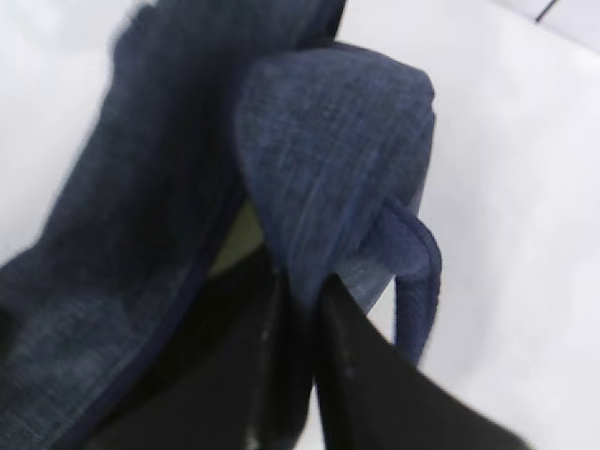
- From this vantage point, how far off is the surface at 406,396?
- 0.068 meters
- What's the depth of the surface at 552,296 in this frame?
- 0.315 meters
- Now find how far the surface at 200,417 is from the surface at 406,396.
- 0.029 meters
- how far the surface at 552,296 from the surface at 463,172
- 0.103 meters
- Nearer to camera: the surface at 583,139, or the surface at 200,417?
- the surface at 200,417
